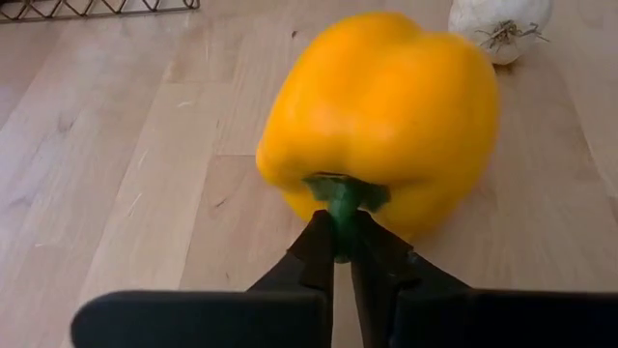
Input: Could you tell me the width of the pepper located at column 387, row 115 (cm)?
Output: 8.1 centimeters.
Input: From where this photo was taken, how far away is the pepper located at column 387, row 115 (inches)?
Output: 3.2 inches.
